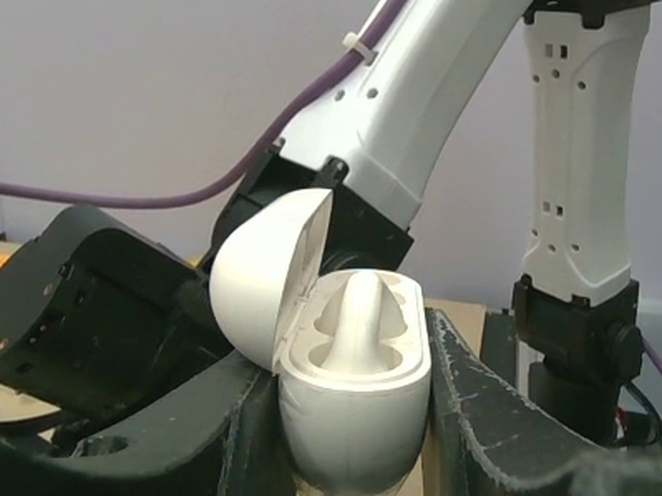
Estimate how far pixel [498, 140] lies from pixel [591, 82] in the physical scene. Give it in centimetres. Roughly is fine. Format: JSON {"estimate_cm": 38}
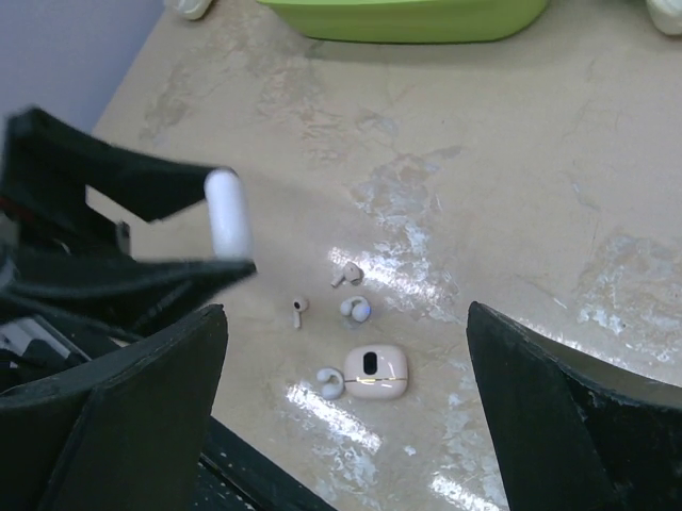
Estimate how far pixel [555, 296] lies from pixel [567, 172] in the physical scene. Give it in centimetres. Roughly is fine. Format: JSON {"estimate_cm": 11}
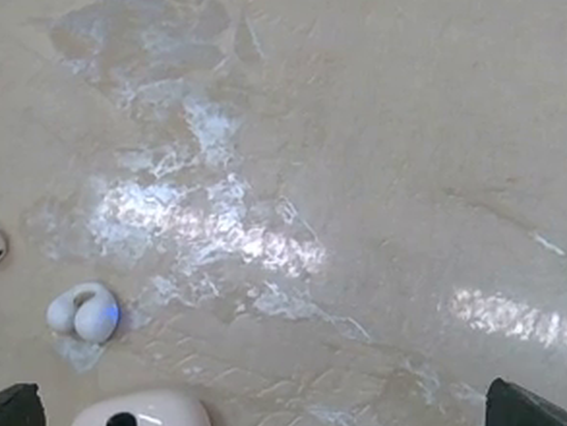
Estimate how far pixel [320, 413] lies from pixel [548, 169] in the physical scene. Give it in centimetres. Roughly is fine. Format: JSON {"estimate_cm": 11}
